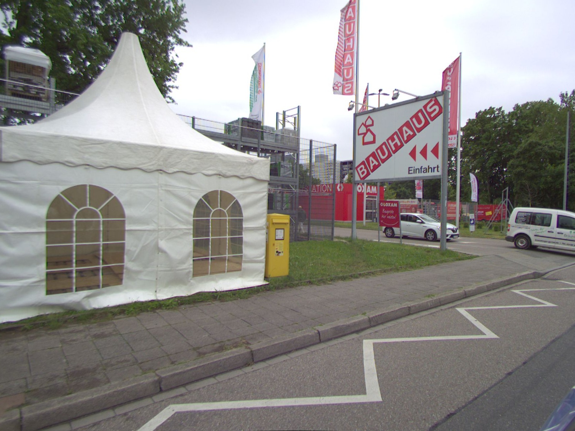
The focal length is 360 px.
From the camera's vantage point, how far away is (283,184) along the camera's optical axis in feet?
50.9

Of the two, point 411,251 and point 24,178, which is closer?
point 24,178

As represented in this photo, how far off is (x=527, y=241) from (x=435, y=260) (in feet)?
25.0

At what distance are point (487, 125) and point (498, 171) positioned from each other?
9.26 m

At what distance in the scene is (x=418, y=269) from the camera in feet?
30.3

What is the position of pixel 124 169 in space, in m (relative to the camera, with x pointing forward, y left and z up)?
(5.34, 2.39, 0.65)

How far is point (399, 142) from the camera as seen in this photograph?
13662 mm

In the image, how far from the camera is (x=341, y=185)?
33536mm

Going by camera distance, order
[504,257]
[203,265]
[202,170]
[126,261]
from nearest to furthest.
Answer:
[126,261]
[202,170]
[203,265]
[504,257]

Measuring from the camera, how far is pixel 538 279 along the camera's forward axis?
8.88 meters

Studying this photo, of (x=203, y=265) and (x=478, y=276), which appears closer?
(x=203, y=265)

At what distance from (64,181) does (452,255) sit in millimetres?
10675

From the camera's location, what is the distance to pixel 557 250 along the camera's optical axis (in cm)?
1513

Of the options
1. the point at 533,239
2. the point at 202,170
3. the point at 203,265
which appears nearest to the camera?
the point at 202,170

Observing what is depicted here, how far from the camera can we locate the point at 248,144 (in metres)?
12.9

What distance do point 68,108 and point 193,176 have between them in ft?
8.27

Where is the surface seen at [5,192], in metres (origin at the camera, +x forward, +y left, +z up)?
(4.53, 3.49, 0.28)

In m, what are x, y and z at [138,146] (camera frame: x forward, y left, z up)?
(5.43, 2.24, 1.01)

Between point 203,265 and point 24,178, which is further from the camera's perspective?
point 203,265

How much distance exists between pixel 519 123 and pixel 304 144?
6344 cm

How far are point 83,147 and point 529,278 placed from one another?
10188 millimetres

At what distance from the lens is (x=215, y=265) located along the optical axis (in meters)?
7.59

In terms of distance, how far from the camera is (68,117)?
5525 mm
